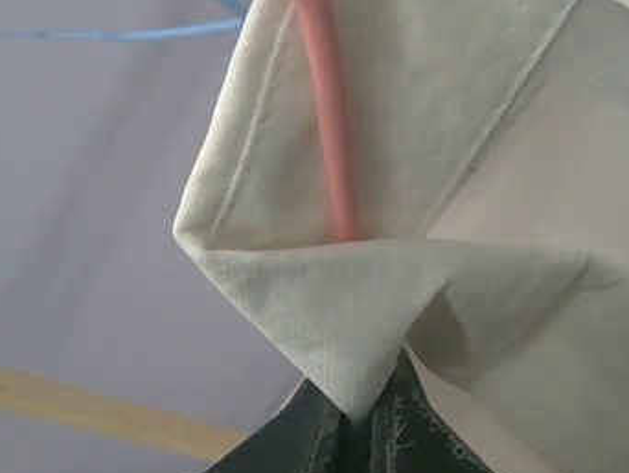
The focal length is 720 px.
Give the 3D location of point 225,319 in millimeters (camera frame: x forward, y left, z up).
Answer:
(762, 91, -86)

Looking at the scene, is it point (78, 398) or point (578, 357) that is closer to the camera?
point (578, 357)

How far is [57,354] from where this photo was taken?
0.73 meters

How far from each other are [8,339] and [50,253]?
10.1 cm

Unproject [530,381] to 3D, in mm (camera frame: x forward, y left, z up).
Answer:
(131, -41, -27)

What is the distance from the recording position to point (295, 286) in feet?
0.33

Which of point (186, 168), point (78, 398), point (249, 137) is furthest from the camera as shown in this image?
point (186, 168)

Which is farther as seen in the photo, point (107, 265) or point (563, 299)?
point (107, 265)

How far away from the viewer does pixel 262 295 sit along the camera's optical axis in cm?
10.0

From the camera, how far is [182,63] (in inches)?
24.59

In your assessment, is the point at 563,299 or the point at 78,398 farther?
the point at 78,398

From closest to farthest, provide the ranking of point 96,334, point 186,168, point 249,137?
point 249,137, point 186,168, point 96,334

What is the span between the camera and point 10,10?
0.57 meters

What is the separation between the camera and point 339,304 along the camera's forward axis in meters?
0.10

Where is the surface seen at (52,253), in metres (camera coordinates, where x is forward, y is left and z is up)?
(0.680, 0.235, -0.015)

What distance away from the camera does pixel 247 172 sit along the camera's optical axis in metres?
0.10

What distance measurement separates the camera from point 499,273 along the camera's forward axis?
0.370 ft

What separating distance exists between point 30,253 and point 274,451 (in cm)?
63.5

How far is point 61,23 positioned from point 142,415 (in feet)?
1.03

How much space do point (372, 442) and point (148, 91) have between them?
22.54 inches

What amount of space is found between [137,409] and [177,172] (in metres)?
0.25

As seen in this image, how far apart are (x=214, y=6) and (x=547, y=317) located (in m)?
0.54

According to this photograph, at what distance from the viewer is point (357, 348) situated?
104 millimetres
